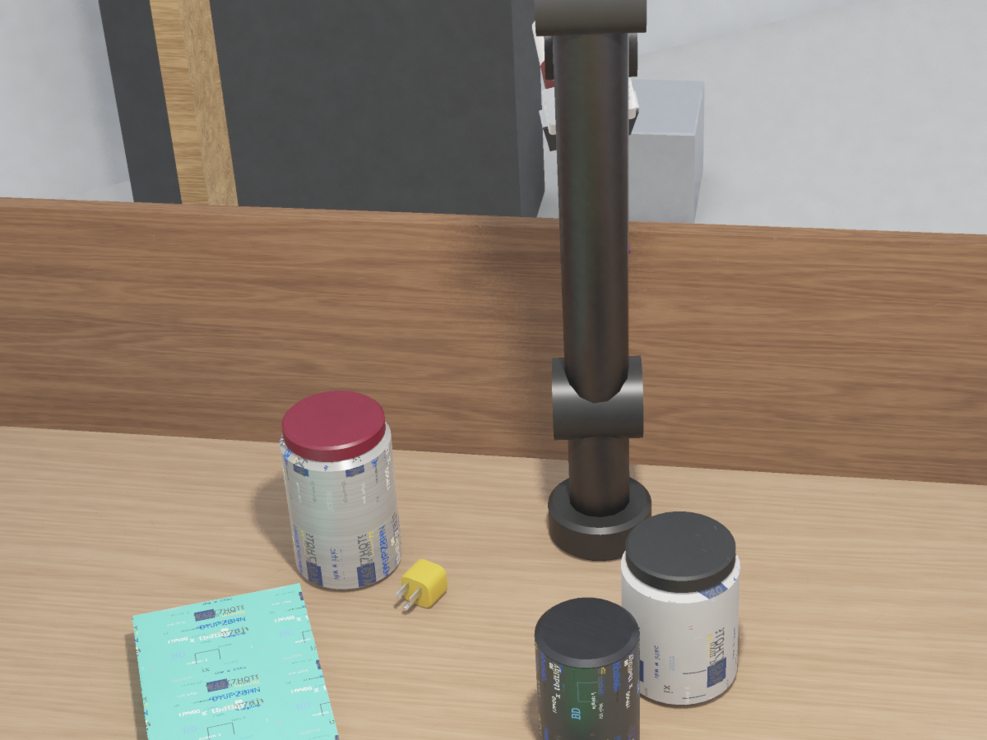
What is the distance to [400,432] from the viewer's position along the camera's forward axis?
6.145 feet

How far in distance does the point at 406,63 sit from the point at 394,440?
5.532ft

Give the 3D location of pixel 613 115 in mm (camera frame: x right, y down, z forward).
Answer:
(82, -174, 1248)

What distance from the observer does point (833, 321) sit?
171.5 centimetres

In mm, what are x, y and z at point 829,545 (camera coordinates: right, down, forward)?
(280, 147, 1527)

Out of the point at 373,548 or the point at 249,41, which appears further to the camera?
the point at 249,41

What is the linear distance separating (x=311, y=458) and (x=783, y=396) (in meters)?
0.541

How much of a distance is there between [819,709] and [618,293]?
34.5cm

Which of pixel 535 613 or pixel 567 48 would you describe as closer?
pixel 567 48

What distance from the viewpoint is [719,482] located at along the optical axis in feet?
5.275

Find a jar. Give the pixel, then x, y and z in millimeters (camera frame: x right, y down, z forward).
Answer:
[683,605], at (136, 170, 1317)

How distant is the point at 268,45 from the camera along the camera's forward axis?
3.463 m

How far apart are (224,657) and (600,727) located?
0.304 metres

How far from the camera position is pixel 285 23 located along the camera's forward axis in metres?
3.432

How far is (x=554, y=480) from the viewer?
162.2 cm

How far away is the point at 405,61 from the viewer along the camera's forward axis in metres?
3.433

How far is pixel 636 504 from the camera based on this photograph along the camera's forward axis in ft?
5.019
